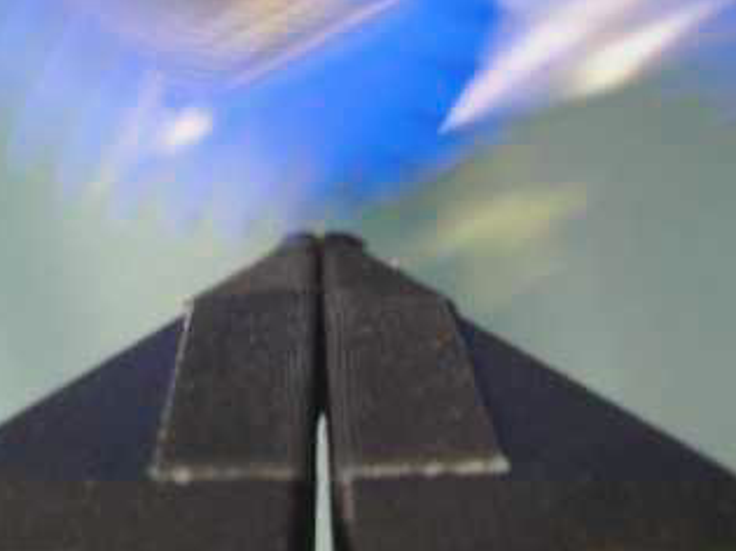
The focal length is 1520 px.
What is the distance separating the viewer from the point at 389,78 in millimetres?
145

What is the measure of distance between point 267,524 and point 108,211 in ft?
0.561

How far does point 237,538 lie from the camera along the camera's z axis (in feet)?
0.285

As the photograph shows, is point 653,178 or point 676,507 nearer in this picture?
point 676,507

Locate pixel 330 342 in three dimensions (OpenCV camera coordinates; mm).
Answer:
(-3, 5, 125)

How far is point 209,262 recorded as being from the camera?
0.259 meters

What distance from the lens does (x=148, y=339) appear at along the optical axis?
0.118 meters

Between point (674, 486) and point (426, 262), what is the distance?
16.2 cm

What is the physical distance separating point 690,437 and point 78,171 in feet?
0.379

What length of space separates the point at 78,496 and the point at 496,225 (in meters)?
0.166

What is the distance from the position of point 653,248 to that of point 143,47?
12.2cm

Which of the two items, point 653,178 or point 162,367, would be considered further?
point 653,178

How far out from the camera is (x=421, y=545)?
0.089 metres

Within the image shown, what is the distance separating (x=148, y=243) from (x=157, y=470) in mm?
168

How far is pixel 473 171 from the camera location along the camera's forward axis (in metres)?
0.244

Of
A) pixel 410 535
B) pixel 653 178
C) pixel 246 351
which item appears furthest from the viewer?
pixel 653 178

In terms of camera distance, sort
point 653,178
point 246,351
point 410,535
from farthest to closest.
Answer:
point 653,178 → point 246,351 → point 410,535

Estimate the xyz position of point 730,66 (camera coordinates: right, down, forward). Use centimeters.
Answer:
(5.4, -3.1, 22.8)

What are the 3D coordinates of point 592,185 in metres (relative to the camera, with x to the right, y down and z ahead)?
(0.036, -0.014, 0.243)

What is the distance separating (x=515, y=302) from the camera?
25.7 centimetres

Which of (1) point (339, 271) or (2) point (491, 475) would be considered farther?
(1) point (339, 271)

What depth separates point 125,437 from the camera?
3.88 inches

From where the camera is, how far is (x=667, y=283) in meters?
0.251
